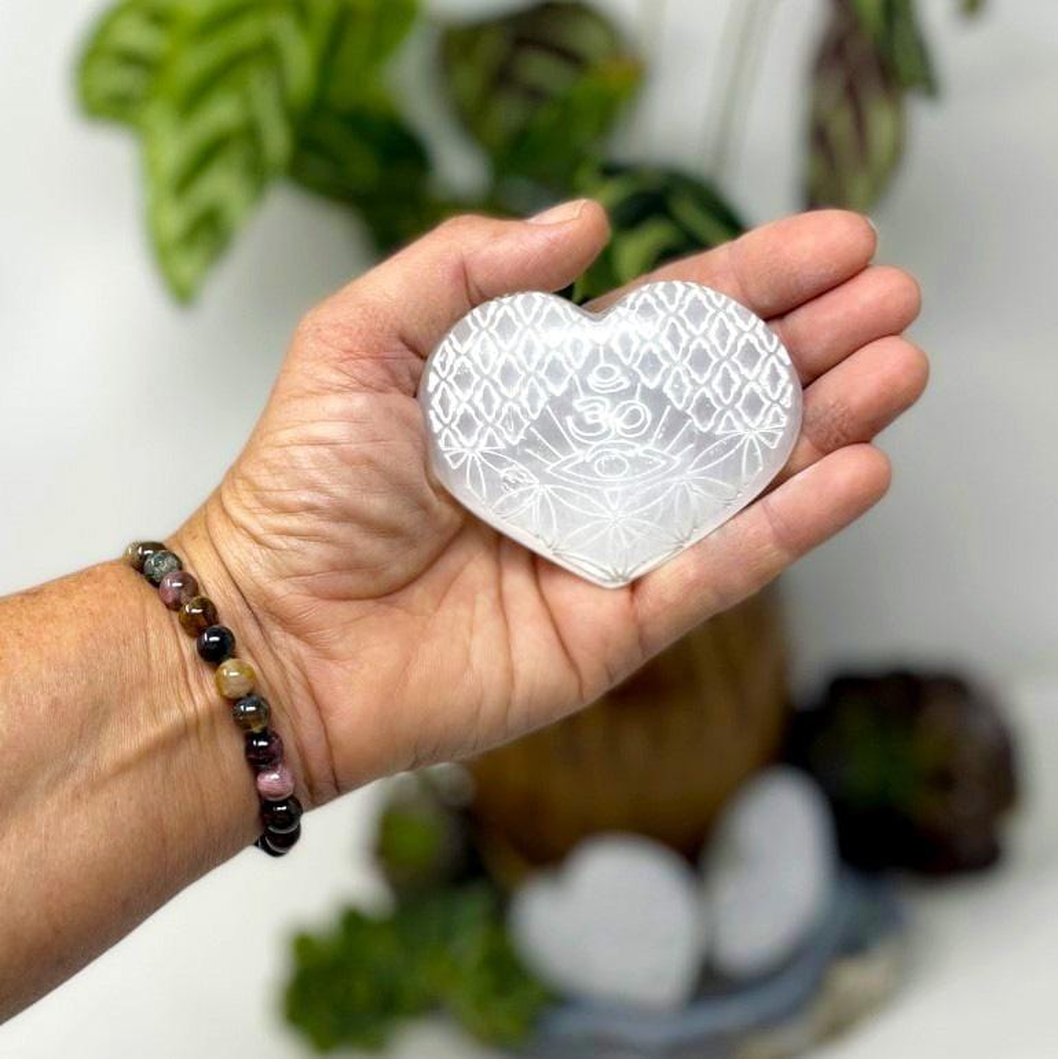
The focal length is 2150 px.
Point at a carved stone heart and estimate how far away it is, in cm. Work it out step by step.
Pixel: (610, 422)
Opposite edges: (428, 433), (800, 411)
Apparent span = sqrt((800 - 428)^2 + (433 - 411)^2) = 373 px
Physical span: about 8.9 cm
Depth = focal length * physical span / apparent span = 2150 * 8.9 / 373 = 51.3 cm
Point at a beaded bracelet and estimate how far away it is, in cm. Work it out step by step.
Pixel: (230, 689)
Opposite edges: (156, 541), (299, 838)
Apparent span = sqrt((299 - 156)^2 + (838 - 541)^2) = 330 px
Physical span: about 7.8 cm
Depth = focal length * physical span / apparent span = 2150 * 7.8 / 330 = 50.8 cm
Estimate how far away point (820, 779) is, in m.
0.718
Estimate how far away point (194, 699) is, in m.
0.511
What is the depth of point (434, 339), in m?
0.523
